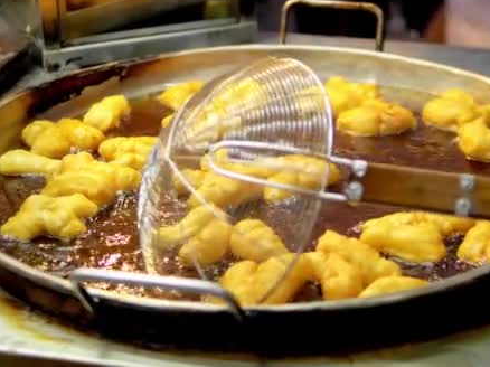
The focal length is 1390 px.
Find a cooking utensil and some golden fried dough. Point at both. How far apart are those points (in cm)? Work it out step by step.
Cooking utensil: pixel (242, 119), depth ~ 118.4 cm
Golden fried dough: pixel (424, 217), depth ~ 122.0 cm
Difference across the image ~ 17.9 cm
Depth difference = 122.0 - 118.4 = 3.6 cm
Distance = sqrt(difference across the image**2 + depth difference**2) = sqrt(17.9**2 + 3.6**2) = 18.3 cm
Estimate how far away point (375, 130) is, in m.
1.427
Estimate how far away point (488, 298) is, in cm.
106.5
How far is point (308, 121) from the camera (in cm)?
116.1
